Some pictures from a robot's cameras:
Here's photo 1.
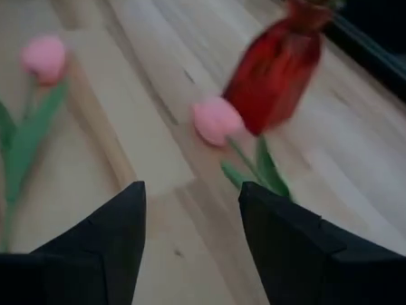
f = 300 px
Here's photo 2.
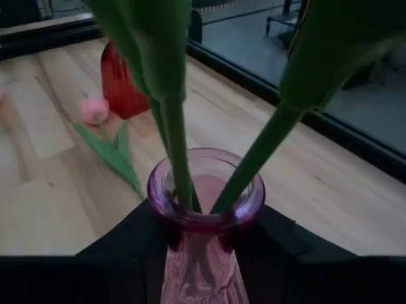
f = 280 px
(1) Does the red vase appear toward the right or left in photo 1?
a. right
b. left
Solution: a.
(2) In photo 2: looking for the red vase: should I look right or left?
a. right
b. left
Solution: b.
